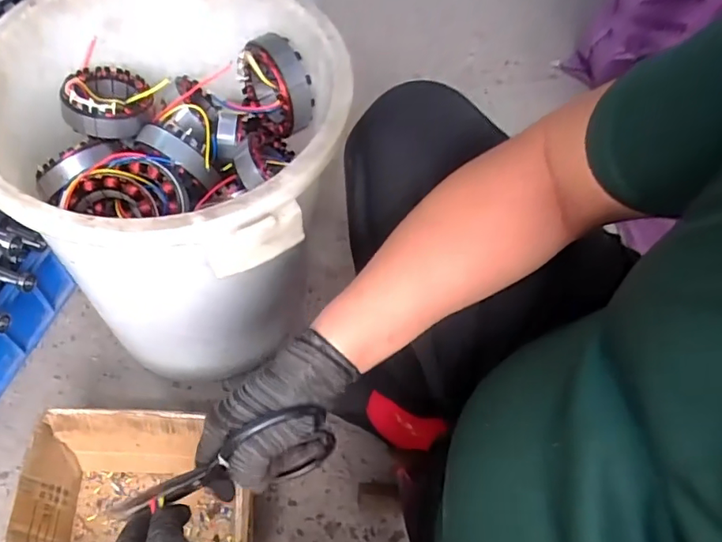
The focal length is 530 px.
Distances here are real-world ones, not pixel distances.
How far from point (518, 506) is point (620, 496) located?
55mm

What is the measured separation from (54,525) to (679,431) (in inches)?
28.66

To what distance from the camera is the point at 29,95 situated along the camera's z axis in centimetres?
60.6

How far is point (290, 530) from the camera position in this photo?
0.749m

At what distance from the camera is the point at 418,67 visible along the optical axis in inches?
61.59

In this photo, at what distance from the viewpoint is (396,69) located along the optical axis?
1531 mm

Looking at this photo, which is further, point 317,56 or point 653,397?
point 317,56

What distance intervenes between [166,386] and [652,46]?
46.45 inches

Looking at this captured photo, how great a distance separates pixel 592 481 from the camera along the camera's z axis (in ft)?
1.008

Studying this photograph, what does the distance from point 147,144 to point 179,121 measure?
0.084 m

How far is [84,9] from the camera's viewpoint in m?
0.635

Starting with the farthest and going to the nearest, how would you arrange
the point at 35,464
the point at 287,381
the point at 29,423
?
the point at 29,423 → the point at 35,464 → the point at 287,381

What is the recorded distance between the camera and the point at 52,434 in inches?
25.85

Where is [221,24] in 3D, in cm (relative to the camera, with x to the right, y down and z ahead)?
(-18.1, -30.5, 68.1)

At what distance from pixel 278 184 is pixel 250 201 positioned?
1.17 inches

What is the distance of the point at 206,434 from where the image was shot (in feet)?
1.341

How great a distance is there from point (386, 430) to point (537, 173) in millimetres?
495

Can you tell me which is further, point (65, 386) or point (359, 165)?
point (65, 386)

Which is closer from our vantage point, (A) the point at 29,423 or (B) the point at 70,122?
(B) the point at 70,122

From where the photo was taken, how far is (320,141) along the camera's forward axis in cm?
52.5

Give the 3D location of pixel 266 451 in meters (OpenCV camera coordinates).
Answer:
(-0.072, 0.136, 0.382)

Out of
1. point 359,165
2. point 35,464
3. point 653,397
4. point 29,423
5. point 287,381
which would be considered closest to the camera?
point 653,397

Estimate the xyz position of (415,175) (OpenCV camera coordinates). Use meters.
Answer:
(0.047, -0.093, 0.569)
